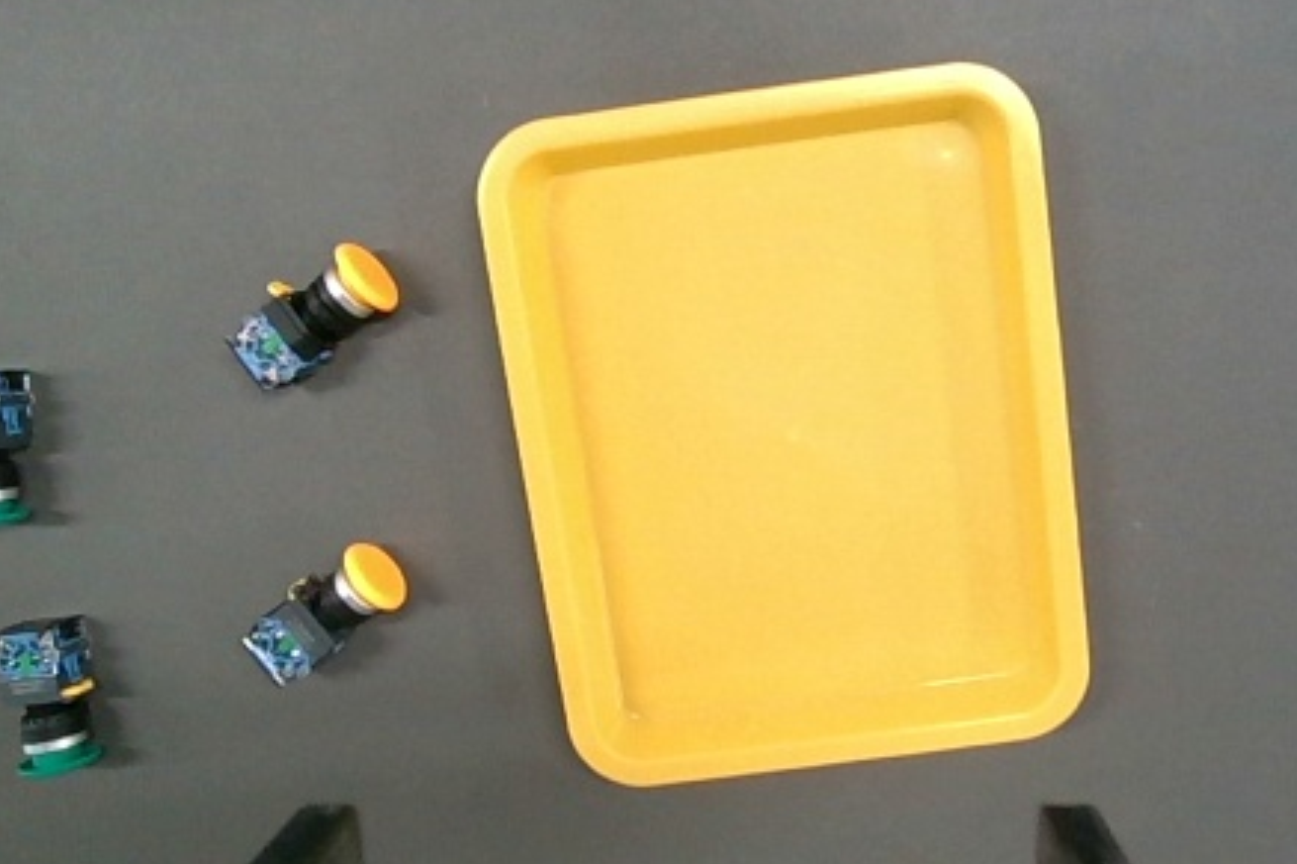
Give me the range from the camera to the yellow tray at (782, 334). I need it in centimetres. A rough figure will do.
58 cm.
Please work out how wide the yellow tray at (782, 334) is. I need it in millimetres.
265 mm.
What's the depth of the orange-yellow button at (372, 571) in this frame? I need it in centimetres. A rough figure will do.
58 cm.
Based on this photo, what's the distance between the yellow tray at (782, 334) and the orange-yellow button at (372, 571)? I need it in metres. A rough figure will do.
0.24 m.
